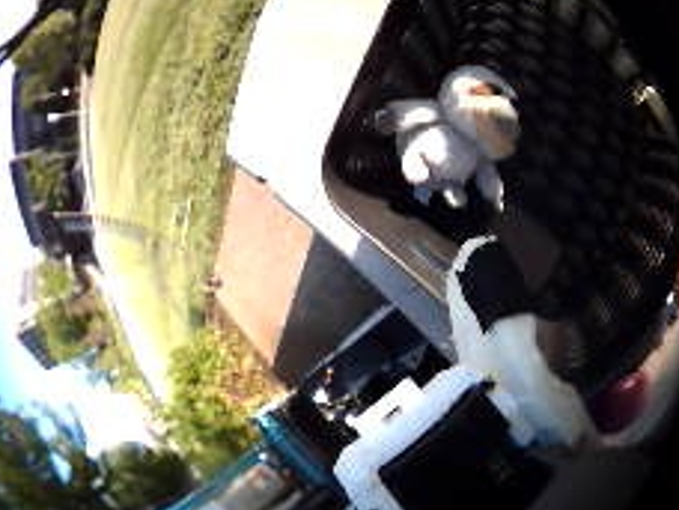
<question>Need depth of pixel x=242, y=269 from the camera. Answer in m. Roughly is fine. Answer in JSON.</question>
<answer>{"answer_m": 1.50}</answer>
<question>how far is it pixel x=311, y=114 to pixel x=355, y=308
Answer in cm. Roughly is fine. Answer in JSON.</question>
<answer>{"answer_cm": 90}</answer>
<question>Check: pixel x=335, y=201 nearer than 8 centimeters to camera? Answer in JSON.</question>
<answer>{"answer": false}</answer>
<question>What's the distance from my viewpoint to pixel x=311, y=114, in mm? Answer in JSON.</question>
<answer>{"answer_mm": 316}</answer>
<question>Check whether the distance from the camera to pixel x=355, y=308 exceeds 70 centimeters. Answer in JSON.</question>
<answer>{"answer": true}</answer>
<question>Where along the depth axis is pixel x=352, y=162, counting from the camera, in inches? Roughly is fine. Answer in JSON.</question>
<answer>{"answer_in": 8}</answer>
